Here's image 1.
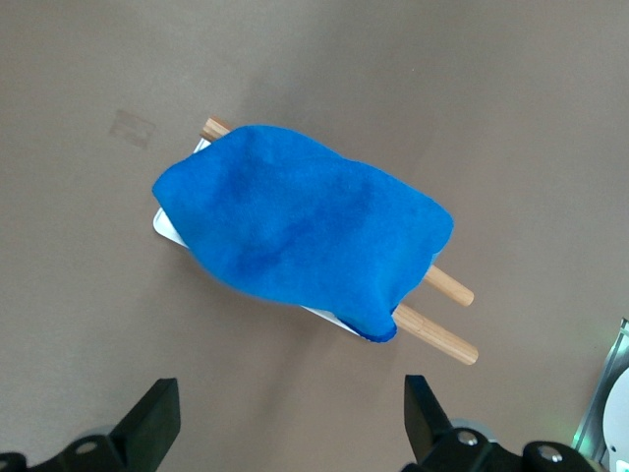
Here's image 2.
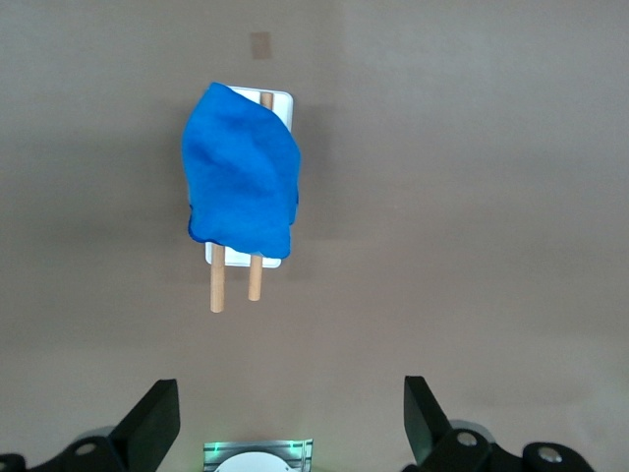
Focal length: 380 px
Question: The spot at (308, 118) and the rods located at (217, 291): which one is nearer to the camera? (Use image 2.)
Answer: the rods located at (217, 291)

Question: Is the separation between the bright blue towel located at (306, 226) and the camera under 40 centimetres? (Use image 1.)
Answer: yes

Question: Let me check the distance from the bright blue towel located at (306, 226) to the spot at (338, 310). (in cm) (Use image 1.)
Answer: 4.7 centimetres

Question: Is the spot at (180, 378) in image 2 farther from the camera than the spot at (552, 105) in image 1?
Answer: yes

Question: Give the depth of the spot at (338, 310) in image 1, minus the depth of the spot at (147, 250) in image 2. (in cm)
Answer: -33.6 centimetres

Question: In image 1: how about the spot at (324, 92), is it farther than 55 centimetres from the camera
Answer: no

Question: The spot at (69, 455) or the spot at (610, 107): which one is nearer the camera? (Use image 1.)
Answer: the spot at (69, 455)

